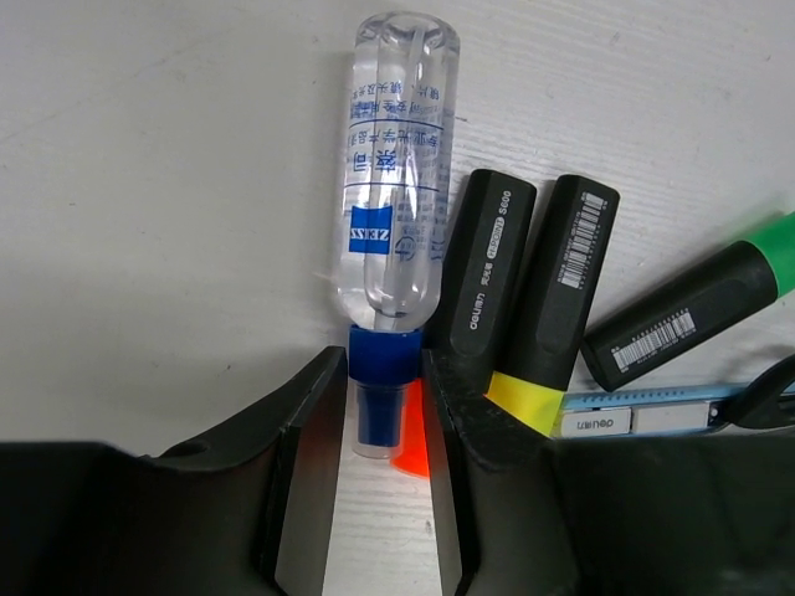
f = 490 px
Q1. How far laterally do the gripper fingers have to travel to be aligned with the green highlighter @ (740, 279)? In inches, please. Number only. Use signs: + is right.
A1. +5.1

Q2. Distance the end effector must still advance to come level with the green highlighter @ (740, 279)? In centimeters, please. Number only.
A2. 3.5

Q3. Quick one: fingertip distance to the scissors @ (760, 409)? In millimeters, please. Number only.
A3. 145

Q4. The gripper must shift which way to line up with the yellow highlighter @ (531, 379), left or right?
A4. right

